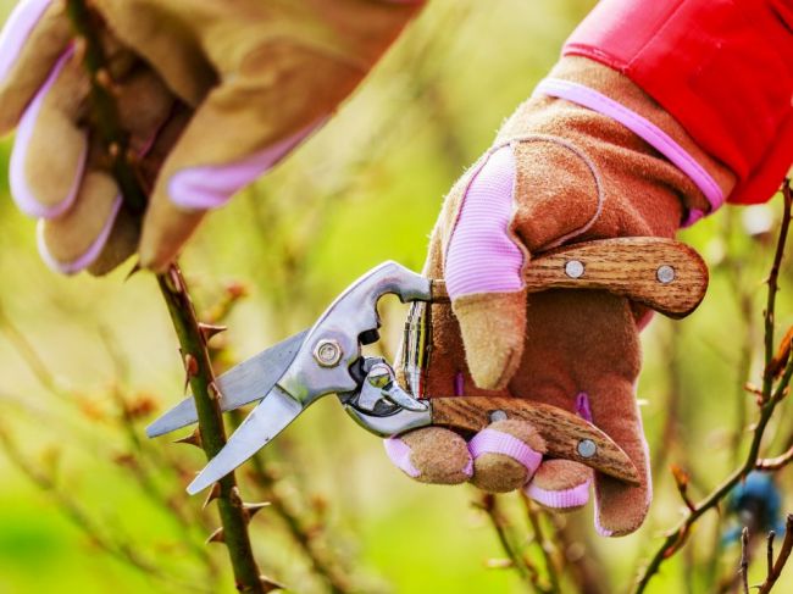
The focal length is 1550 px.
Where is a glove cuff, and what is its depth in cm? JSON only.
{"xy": [642, 123], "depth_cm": 53.8}
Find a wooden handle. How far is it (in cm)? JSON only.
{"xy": [620, 273], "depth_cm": 51.9}
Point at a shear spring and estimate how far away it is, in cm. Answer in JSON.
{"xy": [416, 348], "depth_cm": 53.0}
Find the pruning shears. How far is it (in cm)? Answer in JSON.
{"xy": [415, 409], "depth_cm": 52.1}
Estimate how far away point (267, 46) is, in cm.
44.4
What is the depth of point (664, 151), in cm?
54.1
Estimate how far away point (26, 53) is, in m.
0.460
